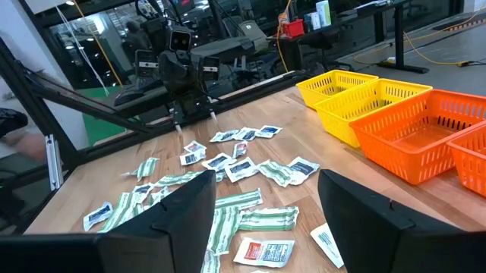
forward gap from fingertips along the gripper's axis to the green-and-white strip packet located at (267, 219) (centimeters): 16
approach-axis distance from the gripper tips to the white-and-green strip located at (245, 200) (centimeters): 21
fingertip centering move for the white-and-green strip located at (245, 200) (centimeters; count right and down as positive): (-2, +16)
